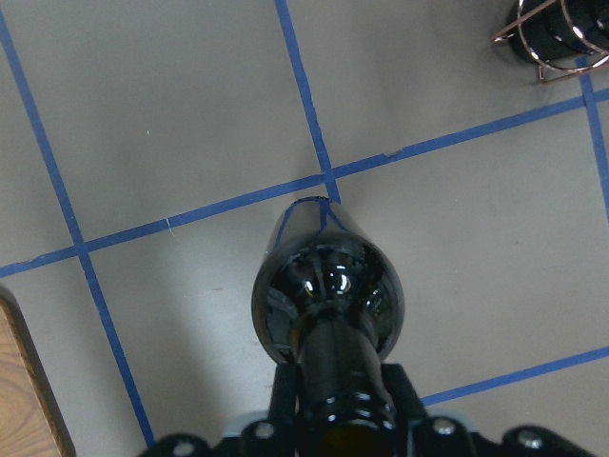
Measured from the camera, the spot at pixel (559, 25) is 30cm away.
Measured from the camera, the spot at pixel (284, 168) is 40cm away.
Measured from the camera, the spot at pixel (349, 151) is 40cm away.
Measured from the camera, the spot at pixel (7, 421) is 43cm away.
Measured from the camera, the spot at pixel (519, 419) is 43cm away.
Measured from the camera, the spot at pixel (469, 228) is 41cm away.
